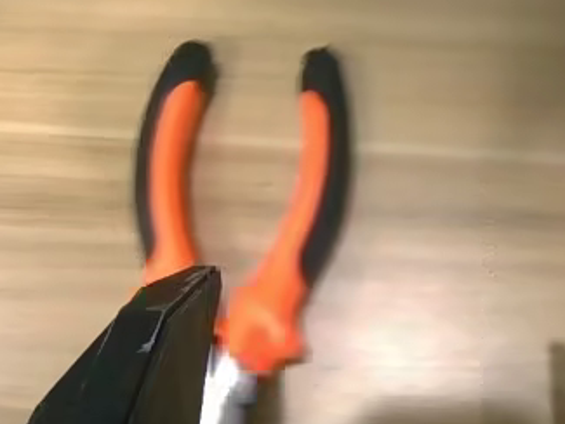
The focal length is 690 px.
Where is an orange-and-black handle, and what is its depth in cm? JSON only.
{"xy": [258, 332], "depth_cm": 17.7}
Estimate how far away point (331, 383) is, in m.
0.18
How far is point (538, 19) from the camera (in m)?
0.21
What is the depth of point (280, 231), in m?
0.19
